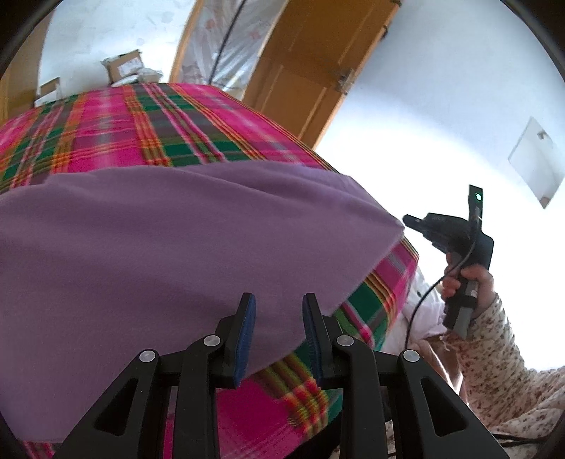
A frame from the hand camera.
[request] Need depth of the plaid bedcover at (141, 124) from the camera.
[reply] Around 25 centimetres
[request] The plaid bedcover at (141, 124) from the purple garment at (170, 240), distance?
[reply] Around 26 centimetres
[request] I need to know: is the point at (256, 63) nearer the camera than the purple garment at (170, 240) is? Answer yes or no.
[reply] No
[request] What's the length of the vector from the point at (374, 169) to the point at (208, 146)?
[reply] Around 136 centimetres
